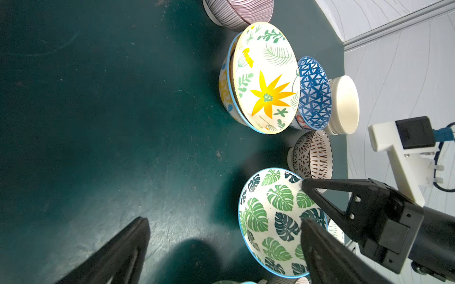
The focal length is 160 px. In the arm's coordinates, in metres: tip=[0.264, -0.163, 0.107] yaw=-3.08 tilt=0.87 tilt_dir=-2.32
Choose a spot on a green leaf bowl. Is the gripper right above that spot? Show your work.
Green leaf bowl: pixel (275, 204)
Spot straight below the gripper: (167, 195)
Gap right in the image ≈ 0.148 m
Gap up in the image ≈ -0.030 m
Image right, in the arm's axes = (cos(yaw), sin(yaw)) = (cos(-3.08), sin(-3.08)) = (-0.998, -0.062)
Image up, in the arm's axes = (-sin(yaw), cos(yaw)) = (0.062, -0.998)
Move = gap right × image right + gap up × image up = 0.148 × (-0.998, -0.062) + (-0.030) × (0.062, -0.998) = (-0.150, 0.021) m
Target = tip + move = (0.264, -0.163) + (-0.150, 0.021) = (0.114, -0.142) m
Length of the move = √((-0.150)² + 0.021²) = 0.151 m
Lined up (within 0.02 m)? 0.151 ≥ 0.02, so no
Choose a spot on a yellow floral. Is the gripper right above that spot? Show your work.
Yellow floral: pixel (269, 95)
Spot straight below the gripper: (167, 195)
Gap right in the image ≈ 0.133 m
Gap up in the image ≈ 0.121 m
Image right, in the arm's axes = (cos(yaw), sin(yaw)) = (cos(-3.08), sin(-3.08)) = (-0.998, -0.062)
Image up, in the arm's axes = (-sin(yaw), cos(yaw)) = (0.062, -0.998)
Move = gap right × image right + gap up × image up = 0.133 × (-0.998, -0.062) + 0.121 × (0.062, -0.998) = (-0.125, -0.129) m
Target = tip + move = (0.264, -0.163) + (-0.125, -0.129) = (0.139, -0.292) m
Length of the move = √((-0.125)² + (-0.129)²) = 0.180 m
Lined up (within 0.02 m)? 0.180 ≥ 0.02, so no
